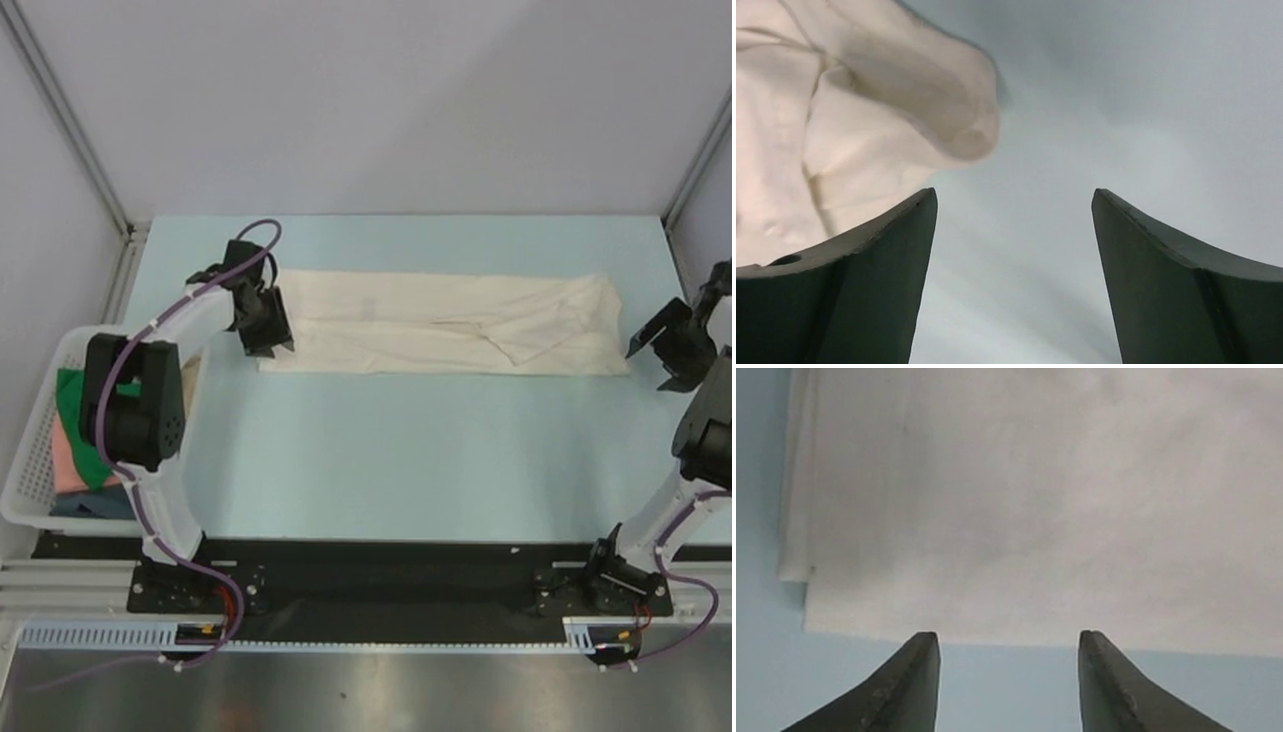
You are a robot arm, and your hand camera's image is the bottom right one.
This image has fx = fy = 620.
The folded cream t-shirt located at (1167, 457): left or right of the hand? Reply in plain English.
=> Aligning the TCP with the folded cream t-shirt located at (1167, 457) requires a shift to the right.
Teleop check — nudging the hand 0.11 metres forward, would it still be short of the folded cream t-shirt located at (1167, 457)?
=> no
